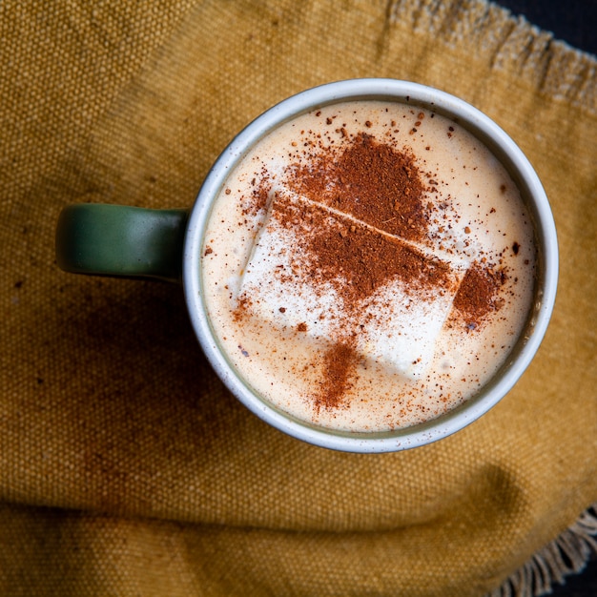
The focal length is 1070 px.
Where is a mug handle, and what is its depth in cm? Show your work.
Location: (121, 240)
Opposite edges: (56, 236), (182, 245)
Size in the image = √((182 - 56)² + (245 - 236)²) = 126 px
Actual size ≈ 3.0 cm
Depth = focal length · actual size / size in the image = 1070 · 3.0 / 126 = 25.5 cm
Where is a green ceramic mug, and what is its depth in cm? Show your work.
Location: (186, 251)
Opposite edges: (56, 236), (556, 277)
Size in the image = √((556 - 56)² + (277 - 236)²) = 502 px
Actual size ≈ 11.8 cm
Depth = focal length · actual size / size in the image = 1070 · 11.8 / 502 = 25.2 cm
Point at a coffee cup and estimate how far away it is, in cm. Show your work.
Location: (354, 262)
Opposite edges: (56, 239), (556, 277)
Size in the image = √((556 - 56)² + (277 - 239)²) = 501 px
Actual size ≈ 11.9 cm
Depth = focal length · actual size / size in the image = 1070 · 11.9 / 501 = 25.4 cm
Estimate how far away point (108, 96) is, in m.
0.32
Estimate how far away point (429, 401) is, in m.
0.26
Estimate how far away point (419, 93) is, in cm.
25.4
